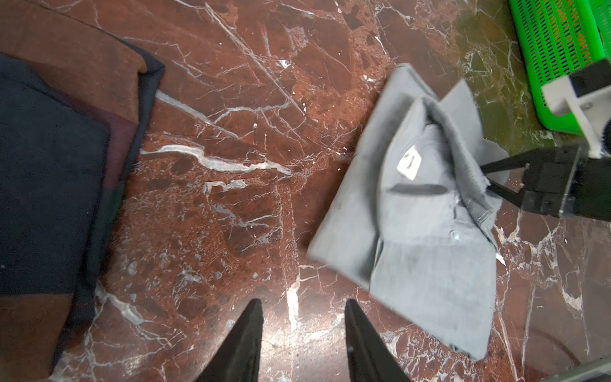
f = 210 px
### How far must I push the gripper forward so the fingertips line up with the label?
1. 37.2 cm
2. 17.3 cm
2

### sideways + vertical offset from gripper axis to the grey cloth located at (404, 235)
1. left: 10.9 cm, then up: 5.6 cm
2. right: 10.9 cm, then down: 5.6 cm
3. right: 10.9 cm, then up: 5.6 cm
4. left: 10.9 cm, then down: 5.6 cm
2

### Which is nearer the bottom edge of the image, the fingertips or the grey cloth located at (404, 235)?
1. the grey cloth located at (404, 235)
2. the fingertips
2

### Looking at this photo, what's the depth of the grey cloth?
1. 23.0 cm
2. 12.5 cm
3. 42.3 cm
1

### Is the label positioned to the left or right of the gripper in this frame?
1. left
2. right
2

